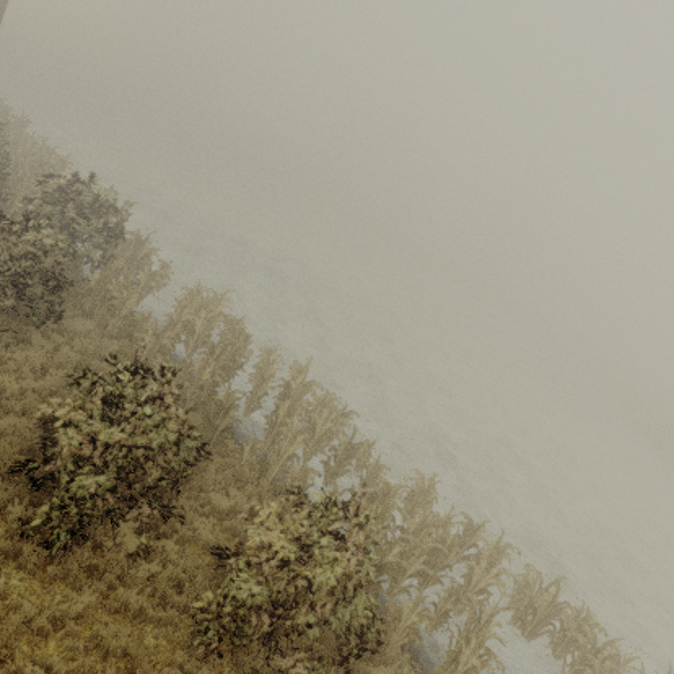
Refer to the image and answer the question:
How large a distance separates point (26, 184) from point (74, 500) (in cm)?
1467

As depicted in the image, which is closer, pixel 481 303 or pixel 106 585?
pixel 106 585

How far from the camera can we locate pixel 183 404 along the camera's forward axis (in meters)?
13.6

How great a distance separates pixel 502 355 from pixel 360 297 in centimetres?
1361

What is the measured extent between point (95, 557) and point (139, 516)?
0.87 m

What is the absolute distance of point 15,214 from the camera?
17.2m

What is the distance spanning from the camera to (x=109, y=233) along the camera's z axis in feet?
54.1

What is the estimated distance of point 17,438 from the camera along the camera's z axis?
31.5ft

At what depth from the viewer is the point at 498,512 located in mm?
17585

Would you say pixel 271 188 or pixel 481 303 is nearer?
pixel 481 303

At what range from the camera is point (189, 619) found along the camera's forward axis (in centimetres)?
851

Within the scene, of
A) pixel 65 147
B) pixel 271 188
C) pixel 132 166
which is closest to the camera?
pixel 65 147

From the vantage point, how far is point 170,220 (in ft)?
98.3

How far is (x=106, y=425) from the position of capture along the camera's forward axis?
325 inches

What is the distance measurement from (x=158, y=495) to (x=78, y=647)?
2777mm

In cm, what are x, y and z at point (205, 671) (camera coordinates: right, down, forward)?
(-187, 475, 759)

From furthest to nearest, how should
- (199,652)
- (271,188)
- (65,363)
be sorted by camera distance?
(271,188), (65,363), (199,652)

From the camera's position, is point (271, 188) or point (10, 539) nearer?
point (10, 539)
